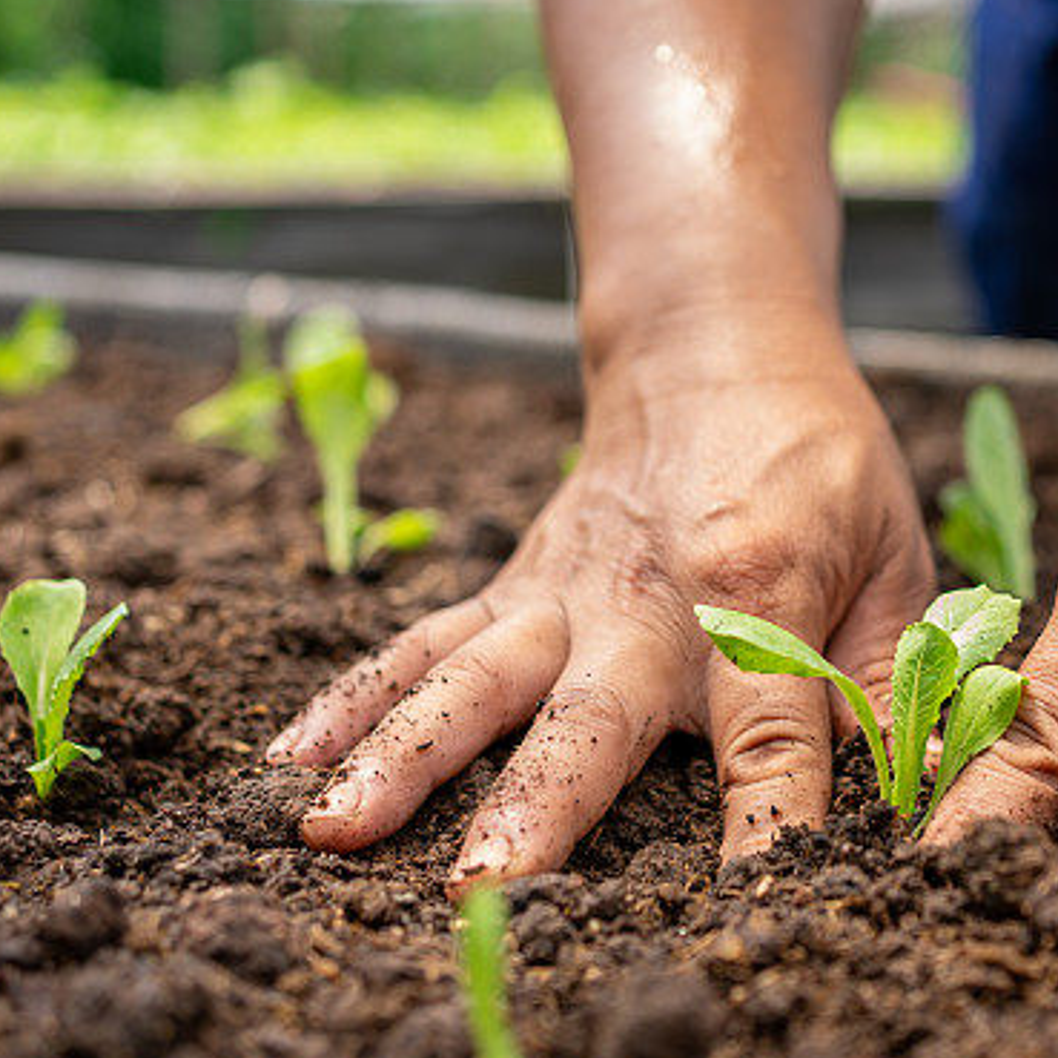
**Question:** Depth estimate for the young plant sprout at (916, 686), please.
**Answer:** 43.0 centimetres

